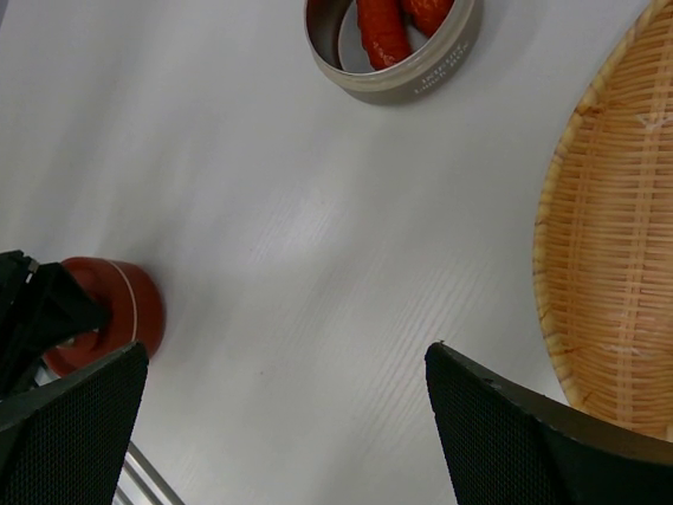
Prompt: Does the left half of the photo contain less or more of the orange woven dish at pixel <603, 245> than the right half?
Response: less

Prompt: If the photo were flipped vertically, which side would the orange woven dish at pixel <603, 245> be on, left or right?
Response: right

